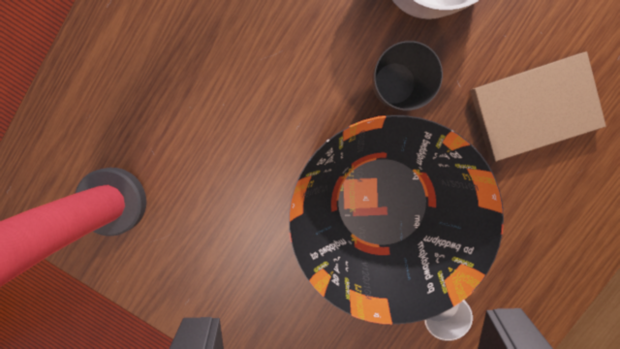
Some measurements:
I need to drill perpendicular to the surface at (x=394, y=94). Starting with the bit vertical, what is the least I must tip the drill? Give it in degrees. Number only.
0
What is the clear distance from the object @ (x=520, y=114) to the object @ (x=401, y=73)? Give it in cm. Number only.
6.7
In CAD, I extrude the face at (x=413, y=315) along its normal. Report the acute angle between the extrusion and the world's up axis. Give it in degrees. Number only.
77
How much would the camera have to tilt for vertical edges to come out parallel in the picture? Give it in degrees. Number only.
82
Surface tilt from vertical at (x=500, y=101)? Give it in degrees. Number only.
90
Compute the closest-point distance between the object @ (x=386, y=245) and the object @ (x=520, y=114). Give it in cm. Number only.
6.7
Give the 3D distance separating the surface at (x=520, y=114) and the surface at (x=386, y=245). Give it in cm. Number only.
23.2
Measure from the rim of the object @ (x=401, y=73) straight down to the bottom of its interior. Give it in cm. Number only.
9.6
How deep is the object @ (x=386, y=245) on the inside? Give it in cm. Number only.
11.2
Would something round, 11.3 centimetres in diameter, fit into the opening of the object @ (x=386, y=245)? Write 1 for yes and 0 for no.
1
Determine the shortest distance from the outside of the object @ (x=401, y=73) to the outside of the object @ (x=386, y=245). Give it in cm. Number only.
0.8
